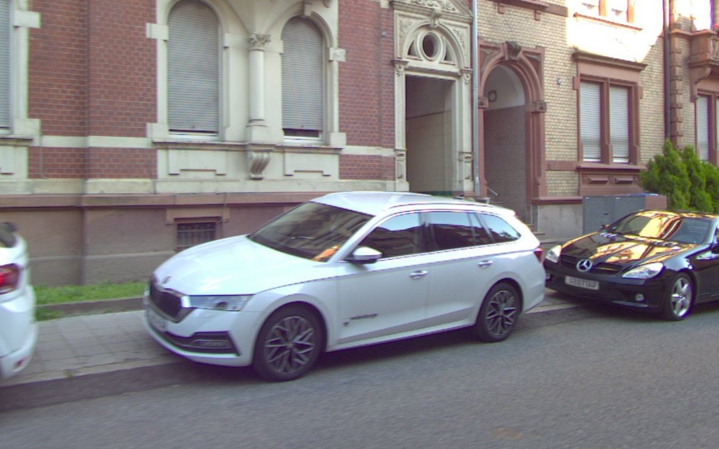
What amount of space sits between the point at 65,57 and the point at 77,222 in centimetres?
242

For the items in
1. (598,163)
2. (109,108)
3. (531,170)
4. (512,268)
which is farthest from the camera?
(598,163)

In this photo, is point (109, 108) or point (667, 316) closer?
point (667, 316)

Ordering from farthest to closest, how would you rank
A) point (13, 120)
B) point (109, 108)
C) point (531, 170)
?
point (531, 170)
point (109, 108)
point (13, 120)

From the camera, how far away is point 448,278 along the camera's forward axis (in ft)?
20.4

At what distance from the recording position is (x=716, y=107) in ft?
66.5

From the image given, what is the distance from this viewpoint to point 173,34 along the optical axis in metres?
9.42

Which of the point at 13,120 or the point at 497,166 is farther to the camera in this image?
the point at 497,166

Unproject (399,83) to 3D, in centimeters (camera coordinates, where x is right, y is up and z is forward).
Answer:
(80, 281, 1237)

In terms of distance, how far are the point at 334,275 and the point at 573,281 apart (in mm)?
4425

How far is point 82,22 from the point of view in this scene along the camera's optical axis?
8.55m

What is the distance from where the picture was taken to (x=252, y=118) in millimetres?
9892

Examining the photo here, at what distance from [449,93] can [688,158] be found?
23.9 feet

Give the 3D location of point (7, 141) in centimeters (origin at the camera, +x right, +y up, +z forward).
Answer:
(-508, 114, 805)

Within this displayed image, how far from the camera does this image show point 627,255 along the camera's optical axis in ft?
26.6

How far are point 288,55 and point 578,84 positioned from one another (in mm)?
9050

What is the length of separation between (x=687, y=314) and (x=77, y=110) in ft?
29.1

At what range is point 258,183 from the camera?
33.5 feet

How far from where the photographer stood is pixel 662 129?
18.3m

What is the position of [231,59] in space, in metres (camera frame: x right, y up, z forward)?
(-2.20, 2.70, 9.86)

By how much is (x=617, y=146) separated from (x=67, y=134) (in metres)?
14.6

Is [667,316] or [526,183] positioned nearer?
[667,316]

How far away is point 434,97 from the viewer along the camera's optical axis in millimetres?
14159
